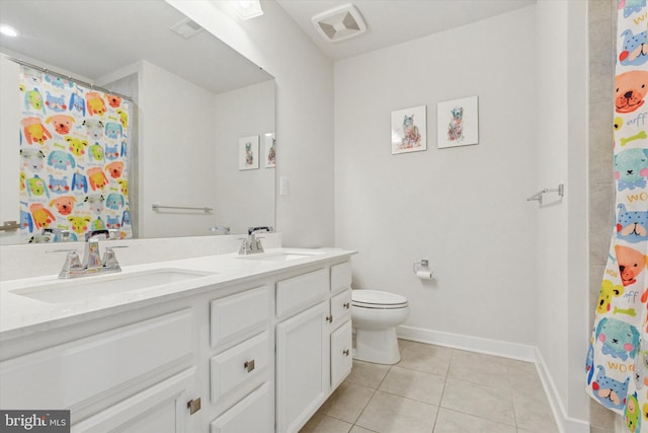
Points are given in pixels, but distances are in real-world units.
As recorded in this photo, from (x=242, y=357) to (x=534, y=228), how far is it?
6.74 feet

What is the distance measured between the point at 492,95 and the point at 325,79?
4.39 feet

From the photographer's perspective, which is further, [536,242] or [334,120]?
[334,120]

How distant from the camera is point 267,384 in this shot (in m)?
1.06

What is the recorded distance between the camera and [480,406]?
1577 millimetres

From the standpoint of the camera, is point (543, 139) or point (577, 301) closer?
point (577, 301)

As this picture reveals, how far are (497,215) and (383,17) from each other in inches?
65.1

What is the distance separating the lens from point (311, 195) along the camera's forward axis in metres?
2.41

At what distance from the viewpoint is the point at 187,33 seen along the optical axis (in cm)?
145

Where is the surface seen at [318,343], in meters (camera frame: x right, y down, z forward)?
(-0.03, 0.58, 1.39)

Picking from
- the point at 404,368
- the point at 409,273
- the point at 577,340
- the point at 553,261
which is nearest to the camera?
the point at 577,340

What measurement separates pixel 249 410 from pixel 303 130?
185cm

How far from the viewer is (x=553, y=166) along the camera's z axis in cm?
154

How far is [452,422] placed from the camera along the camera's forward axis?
145 centimetres

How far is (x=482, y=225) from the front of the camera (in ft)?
7.29

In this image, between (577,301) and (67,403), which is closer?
(67,403)

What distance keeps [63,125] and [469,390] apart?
7.39ft

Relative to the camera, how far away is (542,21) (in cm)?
185

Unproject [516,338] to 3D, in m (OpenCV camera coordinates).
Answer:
(1.35, 0.85, 2.11)

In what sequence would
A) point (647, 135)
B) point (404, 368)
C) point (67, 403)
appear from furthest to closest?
1. point (404, 368)
2. point (647, 135)
3. point (67, 403)

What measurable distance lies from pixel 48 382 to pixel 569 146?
1801 mm

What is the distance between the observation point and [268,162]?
1.94m

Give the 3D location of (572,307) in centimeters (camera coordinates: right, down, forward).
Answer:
(104, 38, 127)
